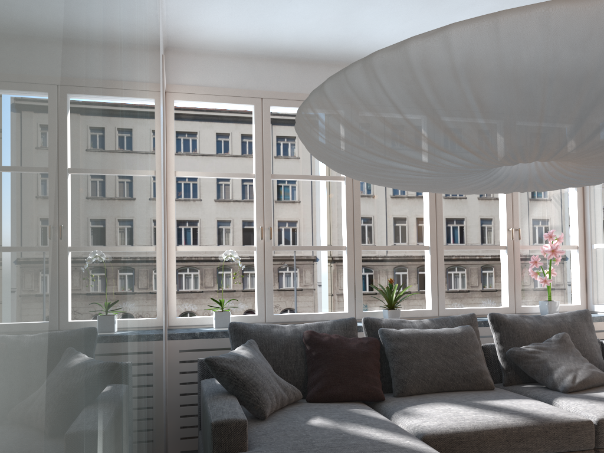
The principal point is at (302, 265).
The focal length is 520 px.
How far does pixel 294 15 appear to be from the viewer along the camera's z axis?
3.27m

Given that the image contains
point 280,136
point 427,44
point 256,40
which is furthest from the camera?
point 280,136

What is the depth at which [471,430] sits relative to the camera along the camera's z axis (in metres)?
2.49

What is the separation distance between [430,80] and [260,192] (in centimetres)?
275

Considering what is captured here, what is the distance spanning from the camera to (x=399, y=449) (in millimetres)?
2116

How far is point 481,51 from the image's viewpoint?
1.04 meters

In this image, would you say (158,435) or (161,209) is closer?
(158,435)

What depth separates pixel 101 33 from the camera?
578mm

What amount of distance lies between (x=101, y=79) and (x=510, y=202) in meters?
4.20

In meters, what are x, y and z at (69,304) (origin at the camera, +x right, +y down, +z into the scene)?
(-0.17, 0.03, 0.39)

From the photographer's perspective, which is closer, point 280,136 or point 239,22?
point 239,22

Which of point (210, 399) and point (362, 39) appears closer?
point (210, 399)

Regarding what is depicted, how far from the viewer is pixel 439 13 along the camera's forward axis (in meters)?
3.28

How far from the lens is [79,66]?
444 millimetres

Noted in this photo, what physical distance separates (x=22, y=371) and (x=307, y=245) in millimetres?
57763

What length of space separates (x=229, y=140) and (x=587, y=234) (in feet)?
189

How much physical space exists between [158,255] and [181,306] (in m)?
58.8

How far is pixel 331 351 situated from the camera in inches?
121

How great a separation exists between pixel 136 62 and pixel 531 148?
3.15 feet

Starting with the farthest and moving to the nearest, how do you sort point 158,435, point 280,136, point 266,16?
1. point 280,136
2. point 266,16
3. point 158,435

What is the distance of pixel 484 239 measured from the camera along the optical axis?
50.6m

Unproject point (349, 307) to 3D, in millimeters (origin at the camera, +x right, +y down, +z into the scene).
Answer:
(358, 312, 3936)

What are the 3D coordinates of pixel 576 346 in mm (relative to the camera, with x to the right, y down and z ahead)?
(1866, 549, 3544)
